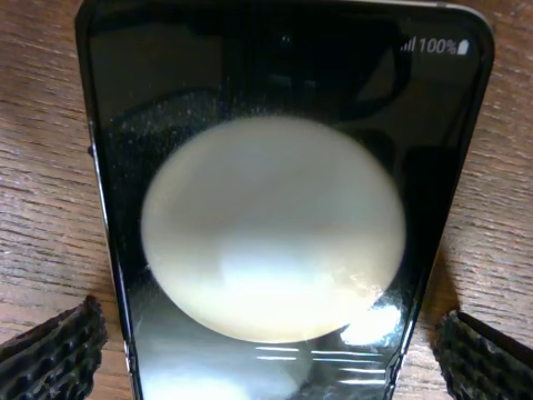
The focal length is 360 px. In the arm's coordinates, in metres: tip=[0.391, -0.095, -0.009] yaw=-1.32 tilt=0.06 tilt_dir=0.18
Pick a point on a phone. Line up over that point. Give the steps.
Phone: at (278, 167)
Where the gripper would land: (274, 328)
Offset right in the picture ≈ 0.000 m
Offset up in the picture ≈ 0.047 m
Picture right, in the arm's axes = (cos(yaw), sin(yaw)) = (cos(-1.32), sin(-1.32)) = (0.248, -0.969)
Picture up, in the arm's axes = (-sin(yaw), cos(yaw)) = (0.969, 0.248)
Move = offset right * picture right + offset up * picture up = 0.000 * (0.248, -0.969) + 0.047 * (0.969, 0.248) = (0.046, 0.012) m
Goal = tip + move = (0.391, -0.095) + (0.046, 0.012) = (0.437, -0.083) m
Distance to move = sqrt(0.046^2 + 0.012^2) = 0.048 m
Lined up already (within 0.02 m)? 0.048 >= 0.02, so no
